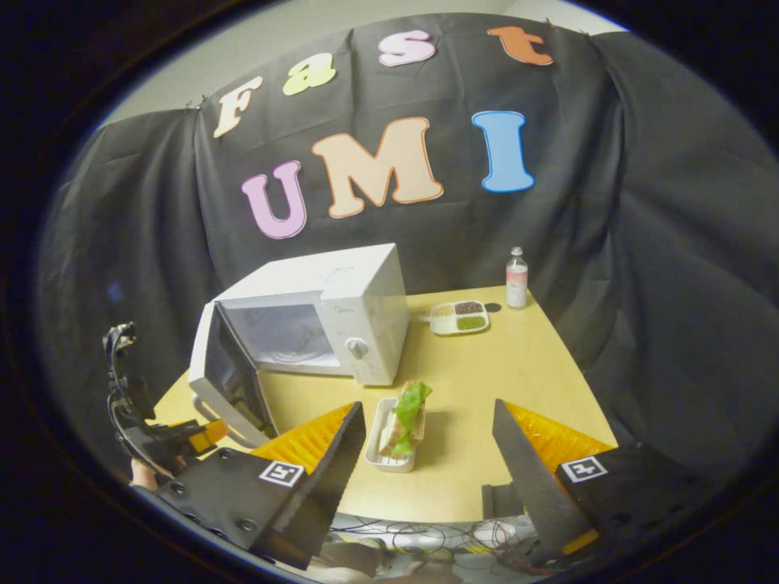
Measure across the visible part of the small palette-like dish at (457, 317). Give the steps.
True size ≈ 16.9 cm
Opposite edges: (427, 321), (488, 314)
Apparent size = sqrt((488 - 427)^2 + (321 - 314)^2) = 61 px
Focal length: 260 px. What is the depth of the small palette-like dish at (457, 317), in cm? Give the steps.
Depth = focal length * true size / apparent size = 260 * 16.9 / 61 = 72.0 cm
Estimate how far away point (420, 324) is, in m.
0.723
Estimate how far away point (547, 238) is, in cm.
74.9
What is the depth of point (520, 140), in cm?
59.5
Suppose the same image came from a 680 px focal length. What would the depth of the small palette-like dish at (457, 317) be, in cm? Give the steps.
Depth = focal length * true size / apparent size = 680 * 16.9 / 61 = 188.4 cm
